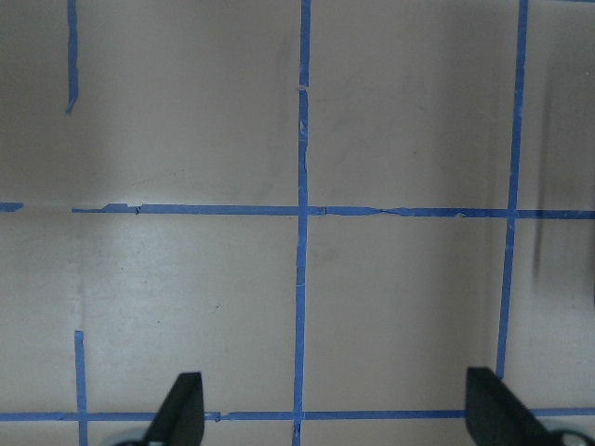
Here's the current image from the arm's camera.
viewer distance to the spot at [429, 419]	512 mm
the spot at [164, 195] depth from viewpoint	470 mm
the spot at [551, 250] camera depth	498 mm
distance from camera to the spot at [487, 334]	505 mm
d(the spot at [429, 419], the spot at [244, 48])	473 mm
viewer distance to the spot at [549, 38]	472 mm
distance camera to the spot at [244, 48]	458 mm
